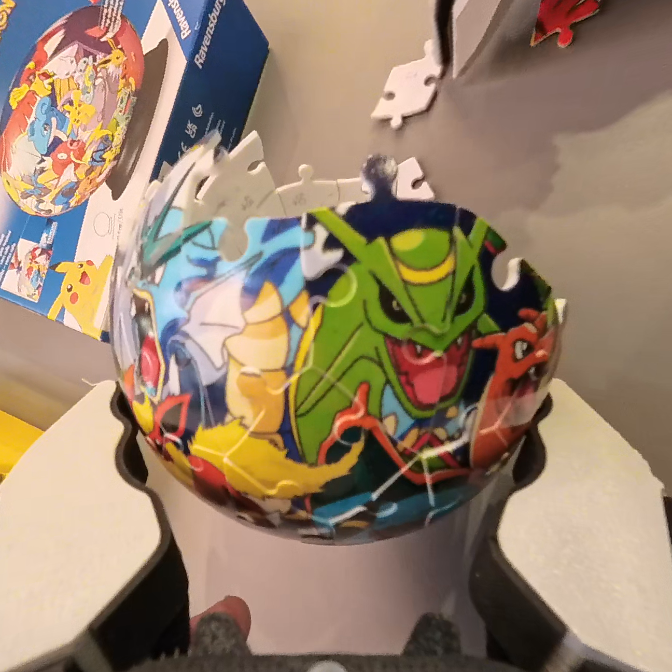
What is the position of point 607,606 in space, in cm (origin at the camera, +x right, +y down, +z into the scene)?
(4.0, 4.0, 5.6)

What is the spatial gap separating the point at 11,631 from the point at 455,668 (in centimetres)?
6.0

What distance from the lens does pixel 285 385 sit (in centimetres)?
6.8

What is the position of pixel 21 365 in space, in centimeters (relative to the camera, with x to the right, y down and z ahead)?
(-23.8, 2.7, 31.2)

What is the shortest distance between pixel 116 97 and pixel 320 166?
11.3 centimetres

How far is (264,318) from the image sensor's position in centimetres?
6.7

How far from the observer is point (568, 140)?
0.626ft

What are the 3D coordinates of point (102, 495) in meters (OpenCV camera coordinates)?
(-0.044, 0.031, 0.075)

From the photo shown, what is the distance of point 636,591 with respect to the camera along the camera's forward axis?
0.190 feet

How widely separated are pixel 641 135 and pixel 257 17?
22.4 cm

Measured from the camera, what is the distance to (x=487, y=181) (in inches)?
7.91

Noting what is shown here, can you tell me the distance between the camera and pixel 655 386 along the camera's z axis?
0.155 meters

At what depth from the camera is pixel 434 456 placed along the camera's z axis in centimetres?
7.4

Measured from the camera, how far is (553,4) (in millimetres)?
203

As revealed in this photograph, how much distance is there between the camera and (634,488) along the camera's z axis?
0.077m

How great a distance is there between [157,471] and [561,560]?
0.232 metres
